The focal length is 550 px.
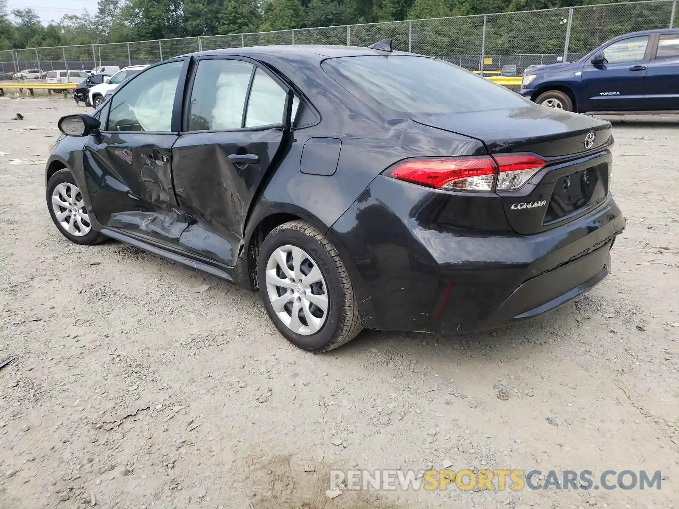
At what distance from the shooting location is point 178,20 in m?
56.8

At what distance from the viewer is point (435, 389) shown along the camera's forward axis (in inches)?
107

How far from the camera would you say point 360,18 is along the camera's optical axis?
54.0 m

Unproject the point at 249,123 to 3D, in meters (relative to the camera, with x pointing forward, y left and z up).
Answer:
(3.19, 0.53, 0.77)

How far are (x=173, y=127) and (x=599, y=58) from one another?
978cm

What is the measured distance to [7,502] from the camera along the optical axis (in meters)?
2.09

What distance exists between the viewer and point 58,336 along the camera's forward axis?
3307mm

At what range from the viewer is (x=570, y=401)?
2574 mm

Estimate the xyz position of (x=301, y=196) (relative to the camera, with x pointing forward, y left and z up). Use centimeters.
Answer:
(279, 19, 30)

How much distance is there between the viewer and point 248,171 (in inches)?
121

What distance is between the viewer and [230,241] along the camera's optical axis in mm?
3365

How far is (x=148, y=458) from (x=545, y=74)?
436 inches

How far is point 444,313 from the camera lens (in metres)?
2.53

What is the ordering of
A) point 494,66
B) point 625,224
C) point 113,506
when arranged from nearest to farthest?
point 113,506 → point 625,224 → point 494,66

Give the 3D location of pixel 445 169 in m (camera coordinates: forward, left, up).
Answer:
(2.38, -0.46, 0.37)

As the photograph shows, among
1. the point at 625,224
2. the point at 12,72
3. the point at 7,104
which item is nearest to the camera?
the point at 625,224

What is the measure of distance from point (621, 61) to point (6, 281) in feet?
36.2

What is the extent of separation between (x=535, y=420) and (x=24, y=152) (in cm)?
1080

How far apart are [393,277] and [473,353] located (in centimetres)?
80

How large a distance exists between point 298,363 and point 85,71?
37.6m

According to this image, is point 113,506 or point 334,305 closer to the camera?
point 113,506

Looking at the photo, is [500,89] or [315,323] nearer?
[315,323]

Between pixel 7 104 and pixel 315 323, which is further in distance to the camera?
pixel 7 104
